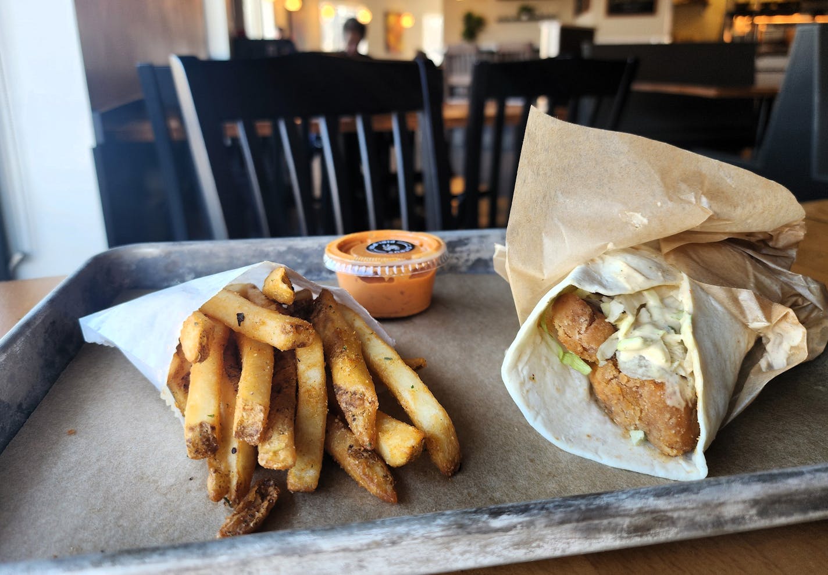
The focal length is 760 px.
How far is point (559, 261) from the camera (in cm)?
34.4
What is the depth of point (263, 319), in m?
0.299
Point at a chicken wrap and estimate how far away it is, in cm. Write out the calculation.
Position in the image: (636, 365)
Opposite edges: (504, 365), (802, 357)
Apparent size = √((802 - 504)² + (365 - 357)²) = 298 px
Actual size ≈ 12.8 cm
Distance from the camera = focal length · actual size / apparent size = 760 · 12.8 / 298 = 32.6 cm
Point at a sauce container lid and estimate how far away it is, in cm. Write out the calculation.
Position in the image: (384, 253)
Opposite edges: (324, 255), (445, 252)
Apparent size = √((445 - 324)² + (255 - 252)²) = 121 px
Actual size ≈ 6.9 cm
Distance from the camera = focal length · actual size / apparent size = 760 · 6.9 / 121 = 43.3 cm
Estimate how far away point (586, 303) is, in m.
0.346
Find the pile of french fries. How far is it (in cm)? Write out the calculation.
Position in the image: (296, 396)
Opposite edges: (172, 359), (458, 446)
Apparent size = √((458 - 172)² + (446 - 359)²) = 299 px
Actual size ≈ 11.5 cm
Distance from the camera = focal length · actual size / apparent size = 760 · 11.5 / 299 = 29.2 cm
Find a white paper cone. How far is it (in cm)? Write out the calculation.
Position in the image: (174, 306)
Opposite edges: (84, 338), (345, 291)
Apparent size = √((345 - 84)² + (338 - 291)²) = 265 px
Actual size ≈ 11.5 cm
Distance from the camera = focal length · actual size / apparent size = 760 · 11.5 / 265 = 33.0 cm
